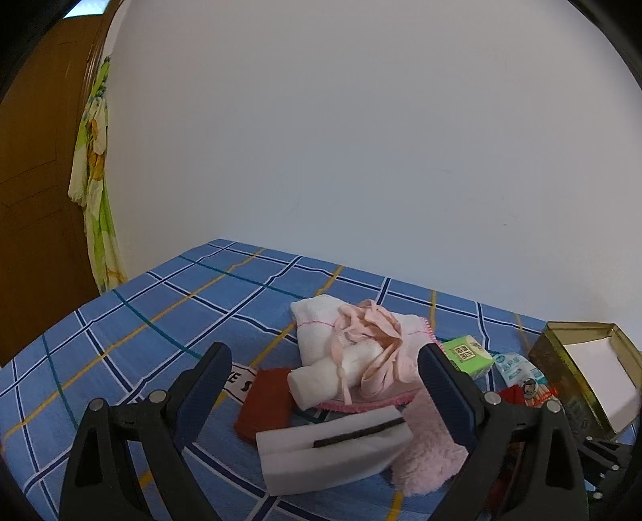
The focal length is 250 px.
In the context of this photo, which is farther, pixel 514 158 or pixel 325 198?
pixel 325 198

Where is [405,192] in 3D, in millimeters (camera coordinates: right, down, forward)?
(131, -120, 355)

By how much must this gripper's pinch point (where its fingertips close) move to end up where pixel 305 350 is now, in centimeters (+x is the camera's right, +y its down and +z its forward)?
(-1.4, 4.2, 9.8)

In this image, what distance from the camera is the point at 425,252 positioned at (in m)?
0.378

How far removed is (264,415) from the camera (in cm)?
17.7

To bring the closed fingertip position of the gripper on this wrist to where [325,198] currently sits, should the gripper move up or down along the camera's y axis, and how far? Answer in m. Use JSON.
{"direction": "up", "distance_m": 0.156}

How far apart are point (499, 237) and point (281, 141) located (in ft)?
1.324

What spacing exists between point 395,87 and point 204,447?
0.490 meters

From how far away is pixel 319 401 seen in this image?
0.183 meters

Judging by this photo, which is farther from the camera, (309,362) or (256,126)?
(256,126)

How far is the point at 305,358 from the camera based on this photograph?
0.221 meters

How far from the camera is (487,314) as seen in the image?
34.7cm

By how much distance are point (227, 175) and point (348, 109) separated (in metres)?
0.285

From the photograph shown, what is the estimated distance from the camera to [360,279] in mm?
415

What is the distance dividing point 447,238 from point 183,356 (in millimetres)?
399

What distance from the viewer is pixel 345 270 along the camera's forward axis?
1.442 feet

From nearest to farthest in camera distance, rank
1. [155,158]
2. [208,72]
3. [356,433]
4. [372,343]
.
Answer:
[356,433]
[372,343]
[208,72]
[155,158]

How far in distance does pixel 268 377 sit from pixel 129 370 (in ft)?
0.535

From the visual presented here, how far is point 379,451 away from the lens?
110 mm

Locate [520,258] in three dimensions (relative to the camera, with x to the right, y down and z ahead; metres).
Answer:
(0.328, -0.019, 0.309)

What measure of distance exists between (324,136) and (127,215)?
0.851m

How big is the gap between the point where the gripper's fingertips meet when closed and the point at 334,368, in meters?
0.080

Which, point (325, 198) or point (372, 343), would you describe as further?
point (325, 198)

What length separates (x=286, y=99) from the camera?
0.362 metres

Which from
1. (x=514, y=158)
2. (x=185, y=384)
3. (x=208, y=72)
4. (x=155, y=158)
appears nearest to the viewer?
(x=185, y=384)

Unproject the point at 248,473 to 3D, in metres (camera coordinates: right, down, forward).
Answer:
(-0.053, 0.152, 0.133)

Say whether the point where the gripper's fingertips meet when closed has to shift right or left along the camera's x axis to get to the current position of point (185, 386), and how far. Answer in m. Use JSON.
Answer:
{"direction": "left", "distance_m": 0.047}
